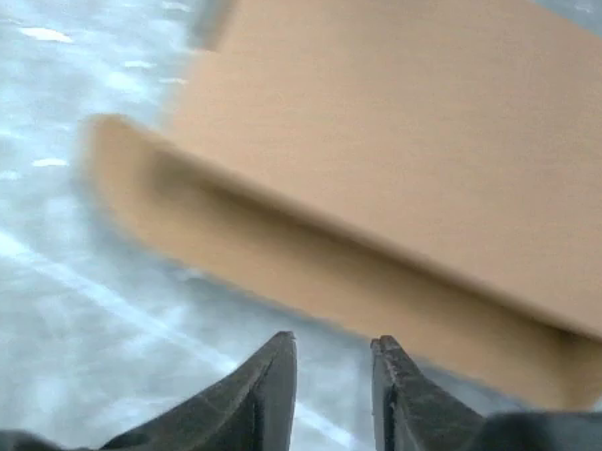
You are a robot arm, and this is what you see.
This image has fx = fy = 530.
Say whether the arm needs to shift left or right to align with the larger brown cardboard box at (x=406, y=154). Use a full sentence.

To reach the larger brown cardboard box at (x=406, y=154), the hand has to go right.

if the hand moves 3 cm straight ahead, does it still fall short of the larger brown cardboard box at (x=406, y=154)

yes

